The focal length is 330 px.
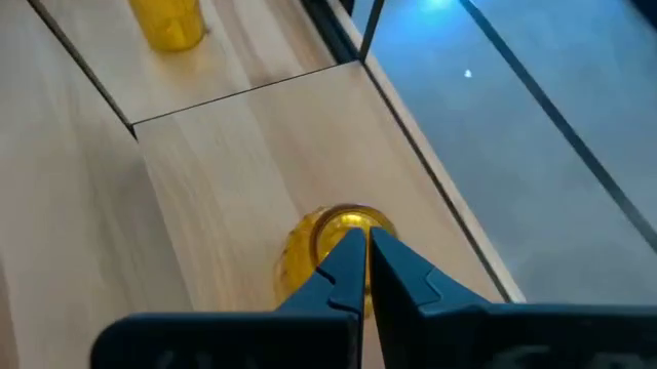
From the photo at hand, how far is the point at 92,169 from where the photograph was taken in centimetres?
27.7

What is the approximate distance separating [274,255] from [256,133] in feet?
0.320

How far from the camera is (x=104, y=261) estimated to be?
0.828ft

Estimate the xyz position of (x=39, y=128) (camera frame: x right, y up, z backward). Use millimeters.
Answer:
(-254, 48, -283)

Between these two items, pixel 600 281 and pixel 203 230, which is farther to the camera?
pixel 600 281

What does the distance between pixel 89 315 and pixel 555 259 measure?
1.400 meters

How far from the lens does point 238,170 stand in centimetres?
25.0

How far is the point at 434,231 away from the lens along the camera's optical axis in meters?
0.257

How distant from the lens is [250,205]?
24.1 centimetres

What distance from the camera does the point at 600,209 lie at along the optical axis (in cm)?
134.2

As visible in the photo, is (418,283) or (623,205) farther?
(623,205)

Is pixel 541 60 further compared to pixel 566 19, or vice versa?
pixel 566 19

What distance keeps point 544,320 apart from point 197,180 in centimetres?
24.1

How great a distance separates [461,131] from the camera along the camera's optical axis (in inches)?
53.66

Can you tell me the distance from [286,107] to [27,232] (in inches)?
8.70

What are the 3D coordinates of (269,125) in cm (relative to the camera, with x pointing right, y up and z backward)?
(-5.3, 4.8, -26.8)

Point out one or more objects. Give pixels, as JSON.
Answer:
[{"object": "amber vase", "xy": [334, 238]}]

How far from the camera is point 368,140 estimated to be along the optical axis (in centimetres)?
27.7
